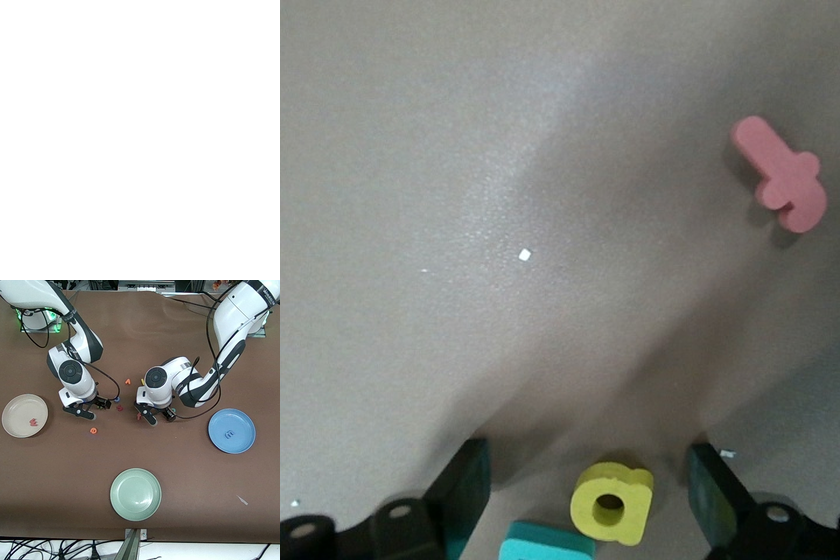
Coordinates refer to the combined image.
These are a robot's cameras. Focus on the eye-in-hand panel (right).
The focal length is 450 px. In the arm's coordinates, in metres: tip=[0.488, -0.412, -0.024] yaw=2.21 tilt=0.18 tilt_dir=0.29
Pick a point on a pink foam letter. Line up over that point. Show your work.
Pink foam letter: at (780, 176)
Spot straight below the gripper: (592, 455)
Gap right in the image ≈ 0.055 m
Gap up in the image ≈ 0.097 m
Image right, in the arm's axes = (cos(yaw), sin(yaw)) = (cos(2.21), sin(2.21)) = (-0.597, 0.803)
Image up, in the arm's axes = (-sin(yaw), cos(yaw)) = (-0.803, -0.597)
Move = gap right × image right + gap up × image up = 0.055 × (-0.597, 0.803) + 0.097 × (-0.803, -0.597) = (-0.111, -0.014) m
Target = tip + move = (0.488, -0.412) + (-0.111, -0.014) = (0.377, -0.426) m
Length of the move = √((-0.111)² + (-0.014)²) = 0.112 m
Lined up before moving (within 0.02 m)? 0.112 ≥ 0.02, so no
